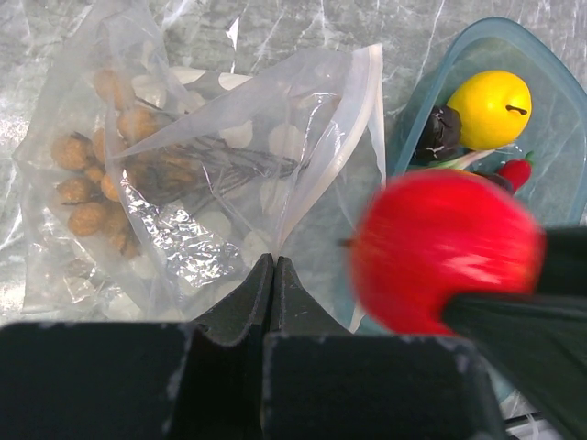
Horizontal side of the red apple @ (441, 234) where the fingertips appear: left
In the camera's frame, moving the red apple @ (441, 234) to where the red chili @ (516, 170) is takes 208 mm to the right, 66 mm up and 285 mm forward.
